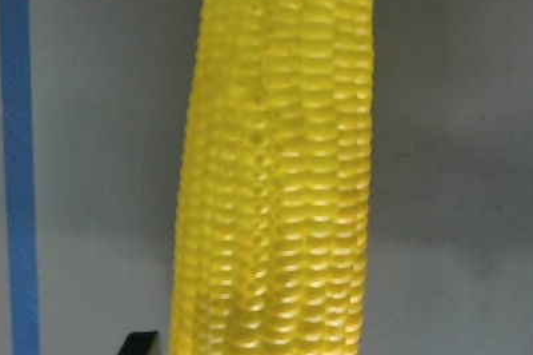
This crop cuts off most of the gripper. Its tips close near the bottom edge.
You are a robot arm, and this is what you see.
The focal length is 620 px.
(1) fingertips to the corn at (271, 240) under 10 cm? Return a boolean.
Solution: True
